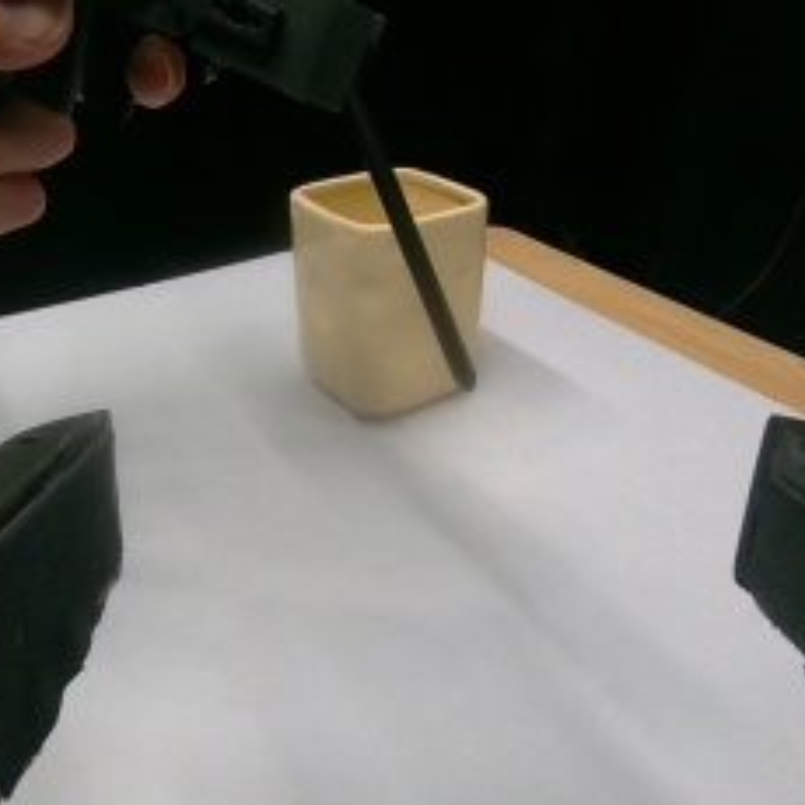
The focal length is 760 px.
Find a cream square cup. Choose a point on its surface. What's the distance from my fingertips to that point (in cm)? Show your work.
Where the fingertips would meet: at (412, 463), depth ≈ 11.2 cm
Cream square cup: at (390, 292), depth ≈ 36.5 cm
Ahead = object depth - fingertip depth = 36.5 - 11.2 = 25.3 cm
Right of the fingertips ≈ 0.9 cm
Down from the fingertips ≈ -6.7 cm
Straight-line distance = √(ahead² + right² + down²) = √(25.3² + 0.9² + (-6.7)²) = 26.2 cm
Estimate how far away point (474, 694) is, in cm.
27.0
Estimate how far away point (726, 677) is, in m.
0.273
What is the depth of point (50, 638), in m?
0.082
